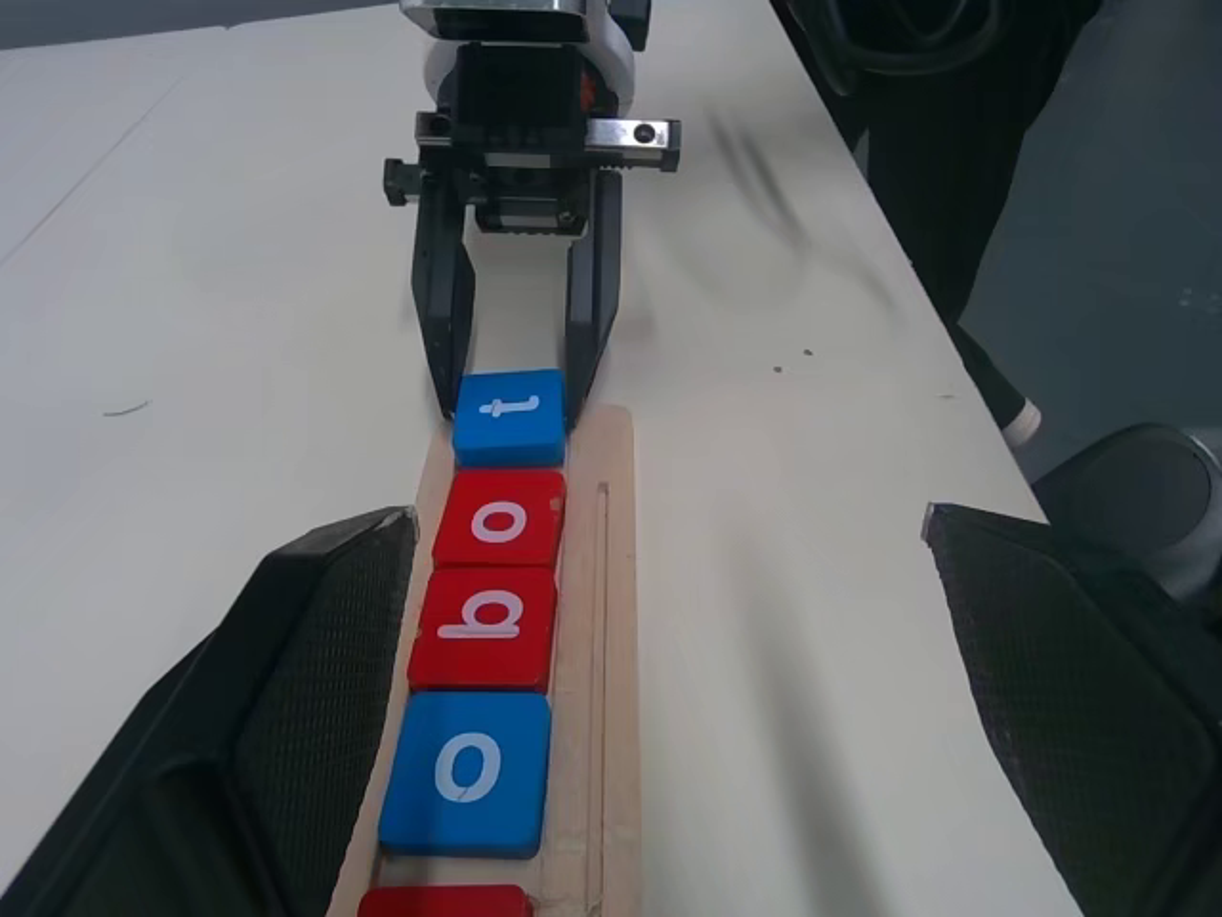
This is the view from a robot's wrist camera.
**Question:** Please work out how wide the blue block at pixel 468,778 is. Give it in mm.
**Answer:** 31 mm.

**Question:** Would a 10 mm slot accommodate the red block at pixel 503,516 widthwise?
A) Yes
B) No
**Answer:** B) No

**Question:** How distant is the red block at pixel 503,516 from the blue block at pixel 468,778?
A) 129 mm
B) 33 mm
C) 254 mm
D) 65 mm
**Answer:** D) 65 mm

**Question:** What depth would a depth sensor at the camera report for the red block at pixel 503,516?
A) 190 mm
B) 269 mm
**Answer:** A) 190 mm

